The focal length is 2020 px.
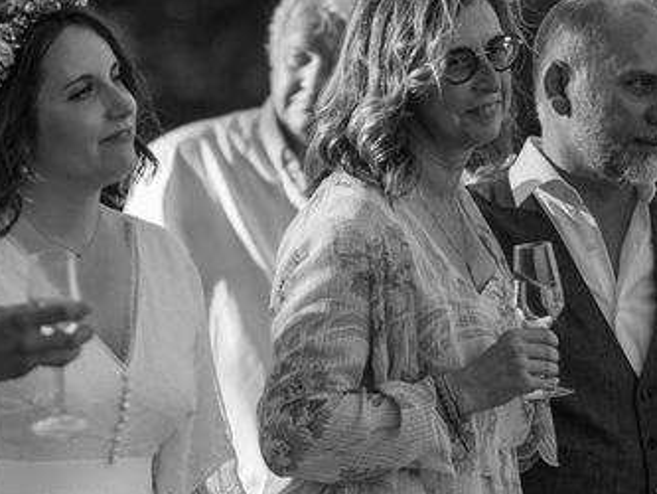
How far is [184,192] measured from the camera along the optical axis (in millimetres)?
5643

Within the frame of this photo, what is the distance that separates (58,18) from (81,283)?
0.55 m

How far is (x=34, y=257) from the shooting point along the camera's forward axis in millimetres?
3074

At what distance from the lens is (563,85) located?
196 inches

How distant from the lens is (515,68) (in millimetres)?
4792

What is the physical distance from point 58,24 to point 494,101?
35.7 inches

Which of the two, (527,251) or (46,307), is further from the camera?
(527,251)

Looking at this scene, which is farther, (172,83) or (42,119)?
(172,83)

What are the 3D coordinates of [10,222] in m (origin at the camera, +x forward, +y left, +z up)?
(3.92, 0.62, 0.05)

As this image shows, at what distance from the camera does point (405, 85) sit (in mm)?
4155

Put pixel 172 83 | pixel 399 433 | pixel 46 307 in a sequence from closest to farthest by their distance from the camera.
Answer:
pixel 46 307 → pixel 399 433 → pixel 172 83

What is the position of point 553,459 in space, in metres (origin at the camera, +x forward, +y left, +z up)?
(4.39, -0.49, -0.46)

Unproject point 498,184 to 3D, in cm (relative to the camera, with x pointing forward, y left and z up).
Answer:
(485, -41, 15)

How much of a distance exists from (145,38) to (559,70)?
45.1 feet

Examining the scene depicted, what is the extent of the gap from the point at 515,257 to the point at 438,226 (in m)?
0.21

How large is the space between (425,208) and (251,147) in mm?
1593

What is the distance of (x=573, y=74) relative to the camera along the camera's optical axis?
492cm

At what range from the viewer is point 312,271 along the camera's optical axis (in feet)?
13.1

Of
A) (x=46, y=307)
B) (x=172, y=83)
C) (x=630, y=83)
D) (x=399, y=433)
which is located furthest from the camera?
(x=172, y=83)

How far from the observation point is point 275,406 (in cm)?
396

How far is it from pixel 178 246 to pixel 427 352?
565mm

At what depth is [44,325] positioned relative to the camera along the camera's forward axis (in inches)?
113

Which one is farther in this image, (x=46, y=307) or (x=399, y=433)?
(x=399, y=433)
